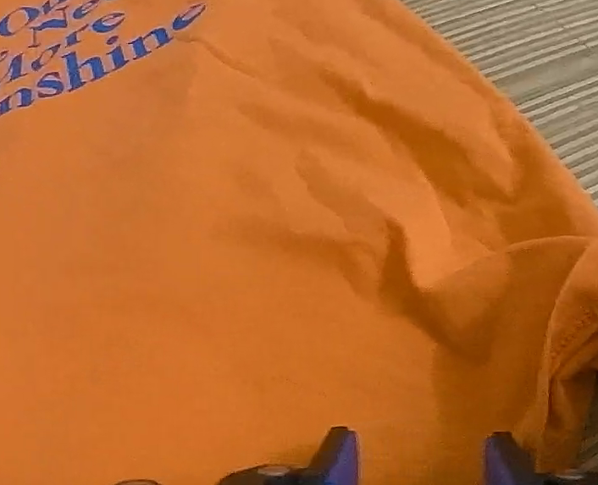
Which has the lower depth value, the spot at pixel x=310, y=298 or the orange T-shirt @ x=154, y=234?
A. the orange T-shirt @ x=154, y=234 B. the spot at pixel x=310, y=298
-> B
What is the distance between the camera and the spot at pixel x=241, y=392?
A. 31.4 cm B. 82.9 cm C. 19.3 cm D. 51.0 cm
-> C
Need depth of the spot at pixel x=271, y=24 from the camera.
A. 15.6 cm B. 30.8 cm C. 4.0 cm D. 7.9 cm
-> B
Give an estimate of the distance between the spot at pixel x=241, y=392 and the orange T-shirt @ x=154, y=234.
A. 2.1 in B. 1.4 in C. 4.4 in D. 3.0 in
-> D
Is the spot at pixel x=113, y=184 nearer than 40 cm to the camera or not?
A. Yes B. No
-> A
